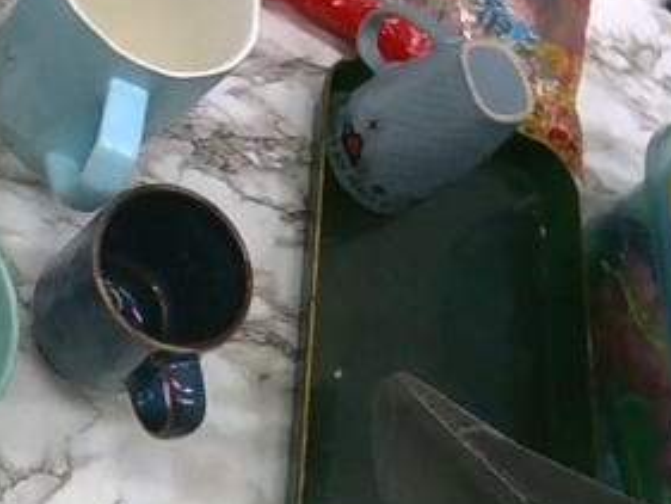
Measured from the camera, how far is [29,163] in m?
0.381

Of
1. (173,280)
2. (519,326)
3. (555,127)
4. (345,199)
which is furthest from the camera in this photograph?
(555,127)

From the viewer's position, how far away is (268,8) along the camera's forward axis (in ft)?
1.682

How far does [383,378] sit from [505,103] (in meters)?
0.141

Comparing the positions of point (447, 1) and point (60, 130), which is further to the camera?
point (447, 1)

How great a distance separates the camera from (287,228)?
0.467 m

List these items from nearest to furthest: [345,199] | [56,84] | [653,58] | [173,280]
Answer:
[56,84] < [173,280] < [345,199] < [653,58]

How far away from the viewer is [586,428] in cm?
51.4

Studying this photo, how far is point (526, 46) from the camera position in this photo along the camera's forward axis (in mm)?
582

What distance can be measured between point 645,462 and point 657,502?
0.81 inches

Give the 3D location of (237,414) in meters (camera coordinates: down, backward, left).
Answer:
(0.072, -0.412, 0.044)

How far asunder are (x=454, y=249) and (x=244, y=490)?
195 millimetres

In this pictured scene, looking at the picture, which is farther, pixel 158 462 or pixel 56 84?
pixel 158 462

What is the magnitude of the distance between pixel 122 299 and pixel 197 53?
11.0 cm

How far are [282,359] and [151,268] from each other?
91mm

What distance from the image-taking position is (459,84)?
43.5cm

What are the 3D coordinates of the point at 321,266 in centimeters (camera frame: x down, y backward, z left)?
(0.7, -46.7, 0.8)

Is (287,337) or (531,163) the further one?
(531,163)

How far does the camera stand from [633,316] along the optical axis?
1.729ft

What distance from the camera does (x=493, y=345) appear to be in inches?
20.51

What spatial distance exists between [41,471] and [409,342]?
20.6 cm

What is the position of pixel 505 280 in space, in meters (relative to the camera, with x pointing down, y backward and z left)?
(0.016, -0.544, -0.092)

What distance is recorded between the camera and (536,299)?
1.817 feet
